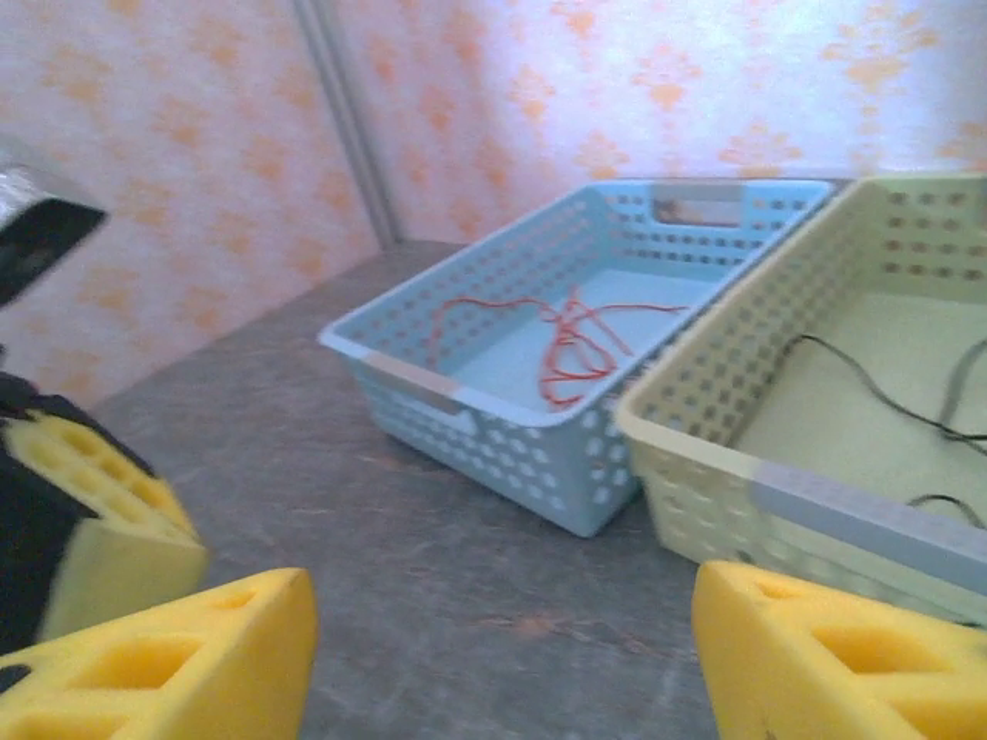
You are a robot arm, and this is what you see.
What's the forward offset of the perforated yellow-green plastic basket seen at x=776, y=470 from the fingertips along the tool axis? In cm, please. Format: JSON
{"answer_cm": 9.1}

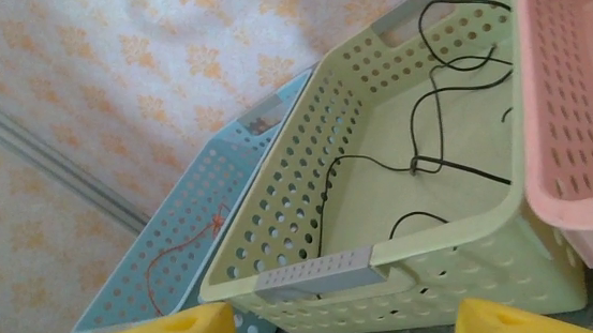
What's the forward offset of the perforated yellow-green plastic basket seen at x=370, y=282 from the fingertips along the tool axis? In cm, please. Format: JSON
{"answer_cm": 6.8}

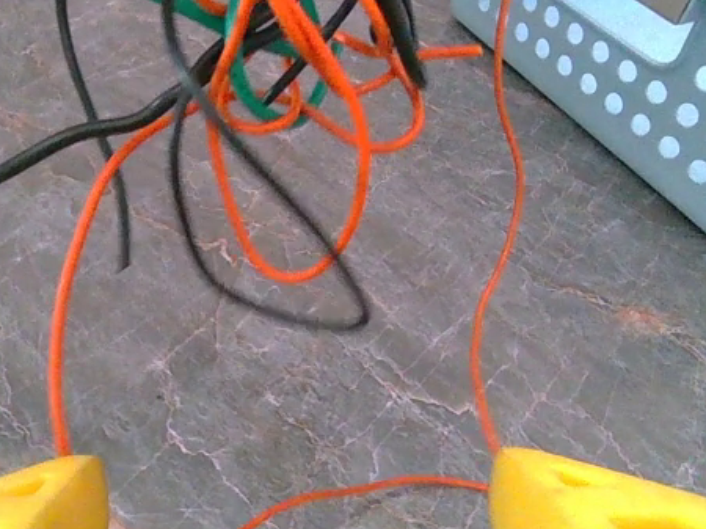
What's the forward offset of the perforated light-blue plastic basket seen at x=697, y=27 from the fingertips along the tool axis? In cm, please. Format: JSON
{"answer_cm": 13.9}

